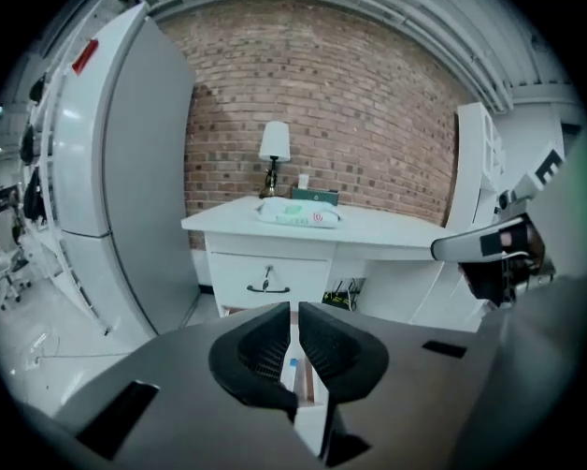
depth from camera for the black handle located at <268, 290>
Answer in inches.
approx. 14.7 in
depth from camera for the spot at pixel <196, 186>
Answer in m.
approx. 0.778 m
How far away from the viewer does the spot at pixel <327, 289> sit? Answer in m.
approx. 1.058 m
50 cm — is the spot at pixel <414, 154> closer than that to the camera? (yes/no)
no
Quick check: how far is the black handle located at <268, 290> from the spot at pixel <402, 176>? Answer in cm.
approx. 119.0 cm
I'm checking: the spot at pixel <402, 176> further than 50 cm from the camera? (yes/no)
yes
